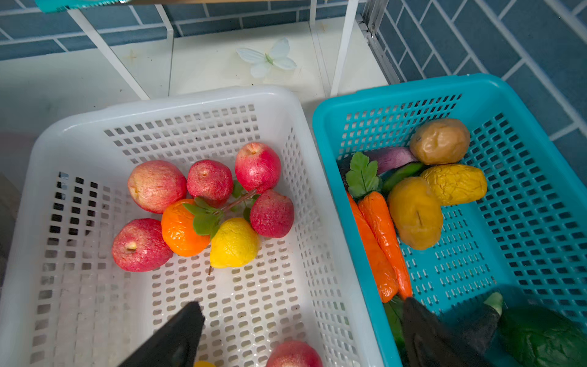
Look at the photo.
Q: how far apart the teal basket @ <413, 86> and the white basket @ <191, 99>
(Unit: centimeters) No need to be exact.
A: Looks like 26 centimeters.
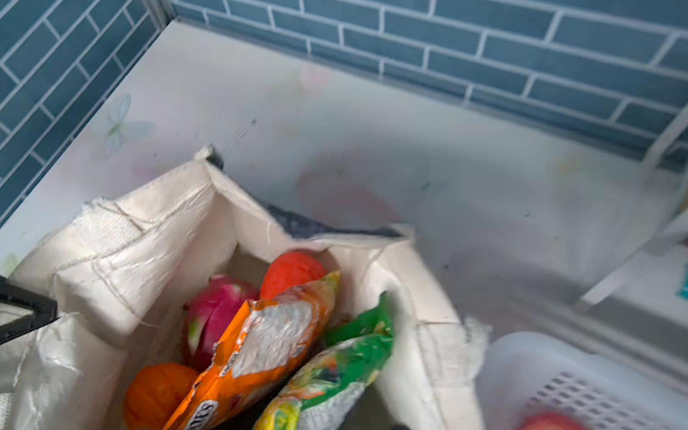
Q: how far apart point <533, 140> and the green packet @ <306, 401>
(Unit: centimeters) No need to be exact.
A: Looks like 43 centimeters.
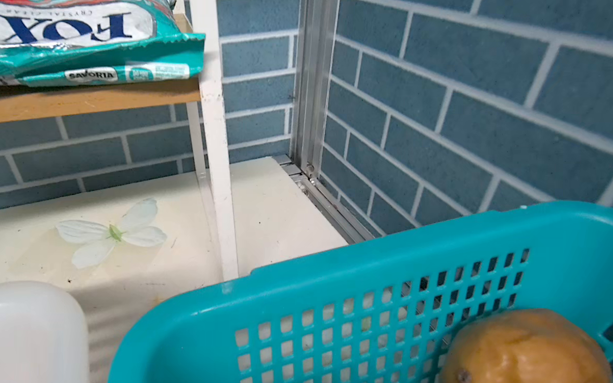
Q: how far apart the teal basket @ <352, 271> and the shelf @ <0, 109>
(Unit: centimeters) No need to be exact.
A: Looks like 18 centimeters.
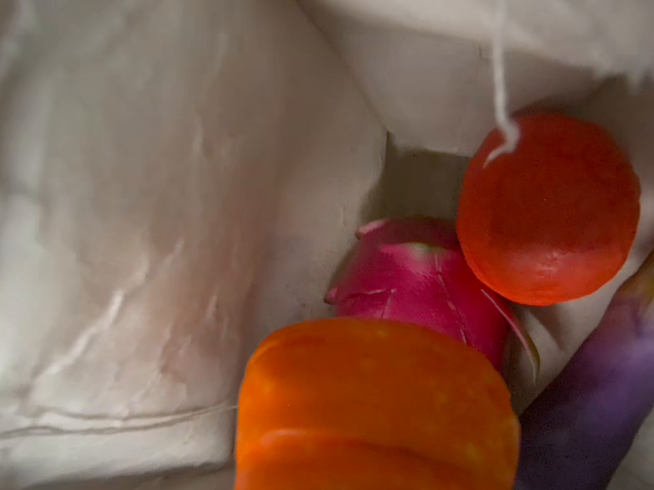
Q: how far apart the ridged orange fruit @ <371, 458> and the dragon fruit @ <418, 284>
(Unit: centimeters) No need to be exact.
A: Looks like 13 centimeters.
